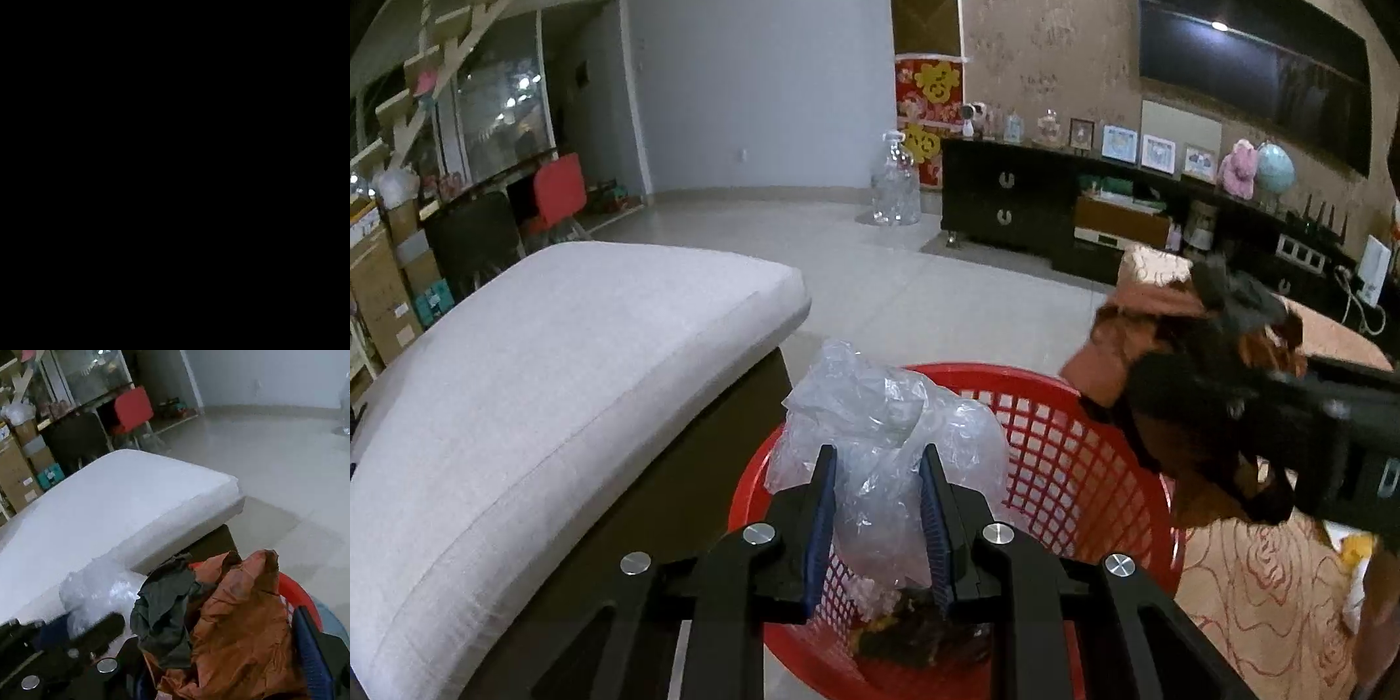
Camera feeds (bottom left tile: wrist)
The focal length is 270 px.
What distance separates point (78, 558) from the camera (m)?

0.488 meters

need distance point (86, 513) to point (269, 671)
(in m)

0.617 meters

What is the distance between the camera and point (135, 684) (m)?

0.072 meters

